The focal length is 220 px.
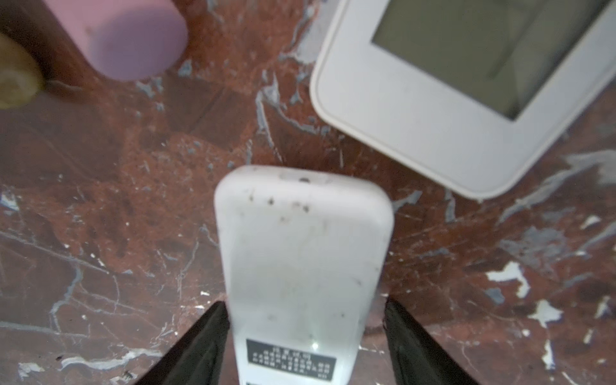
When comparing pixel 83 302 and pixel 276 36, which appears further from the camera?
pixel 83 302

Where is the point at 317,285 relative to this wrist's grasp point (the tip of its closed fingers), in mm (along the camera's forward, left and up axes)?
(-21, -4, 21)

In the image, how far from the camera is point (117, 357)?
0.156m

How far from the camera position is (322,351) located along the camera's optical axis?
86 mm

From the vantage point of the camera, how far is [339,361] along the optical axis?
0.087 m

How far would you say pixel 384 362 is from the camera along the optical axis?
0.108 meters

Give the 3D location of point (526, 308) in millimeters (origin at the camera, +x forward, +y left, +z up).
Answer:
(83, -85, -42)

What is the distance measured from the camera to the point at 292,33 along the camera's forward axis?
62 millimetres

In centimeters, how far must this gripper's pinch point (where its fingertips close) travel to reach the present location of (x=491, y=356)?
8.5

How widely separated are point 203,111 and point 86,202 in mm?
79

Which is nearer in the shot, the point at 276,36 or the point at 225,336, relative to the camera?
the point at 276,36

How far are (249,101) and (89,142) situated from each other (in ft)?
0.240

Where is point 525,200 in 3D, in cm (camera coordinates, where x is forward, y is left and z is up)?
(6.9, -7.0, -0.3)

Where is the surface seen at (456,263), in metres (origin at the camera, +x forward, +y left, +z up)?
(0.081, -0.056, -0.025)

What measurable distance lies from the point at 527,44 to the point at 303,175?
0.055 metres

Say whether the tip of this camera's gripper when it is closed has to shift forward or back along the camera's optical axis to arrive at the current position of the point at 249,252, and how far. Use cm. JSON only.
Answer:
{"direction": "back", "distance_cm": 2.2}

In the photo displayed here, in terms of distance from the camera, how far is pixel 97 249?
0.373ft

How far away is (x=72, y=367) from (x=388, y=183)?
0.904 ft

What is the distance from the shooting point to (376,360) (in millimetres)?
109

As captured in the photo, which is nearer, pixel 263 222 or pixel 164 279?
pixel 263 222

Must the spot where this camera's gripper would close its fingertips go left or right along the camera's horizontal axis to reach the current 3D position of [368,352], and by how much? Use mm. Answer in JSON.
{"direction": "right", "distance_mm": 32}

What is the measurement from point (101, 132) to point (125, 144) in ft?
0.035

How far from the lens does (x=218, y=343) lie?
87mm

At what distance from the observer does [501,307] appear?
3.35 inches

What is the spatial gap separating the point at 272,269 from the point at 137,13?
0.236 ft

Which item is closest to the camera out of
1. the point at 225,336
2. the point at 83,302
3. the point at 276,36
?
the point at 276,36

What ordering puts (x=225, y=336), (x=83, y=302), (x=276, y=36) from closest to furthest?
(x=276, y=36) < (x=225, y=336) < (x=83, y=302)
